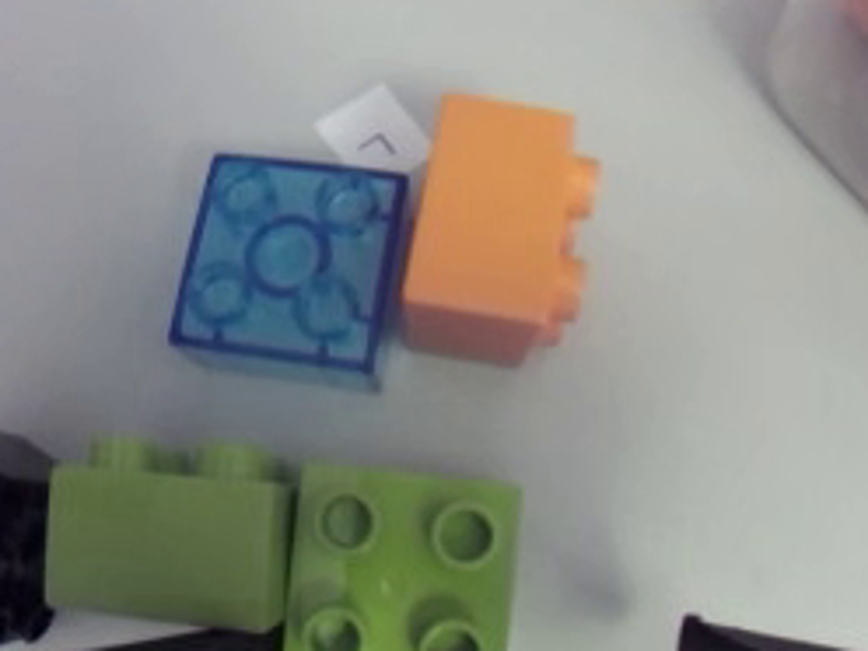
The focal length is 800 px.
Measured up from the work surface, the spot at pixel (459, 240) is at 0.031 metres.
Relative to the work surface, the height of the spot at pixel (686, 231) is 0.000 metres.
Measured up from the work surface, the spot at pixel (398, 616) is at 0.019 metres.
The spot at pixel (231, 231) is 0.018 metres above the work surface.
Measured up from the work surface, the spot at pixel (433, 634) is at 0.023 metres.
